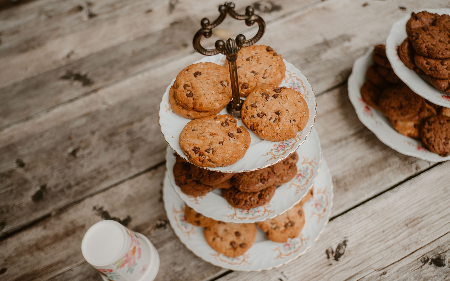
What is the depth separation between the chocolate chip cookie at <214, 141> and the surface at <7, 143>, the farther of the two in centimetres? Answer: 29.8 centimetres
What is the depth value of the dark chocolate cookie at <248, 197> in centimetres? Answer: 45.0 centimetres
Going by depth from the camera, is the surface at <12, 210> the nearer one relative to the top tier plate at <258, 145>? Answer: no
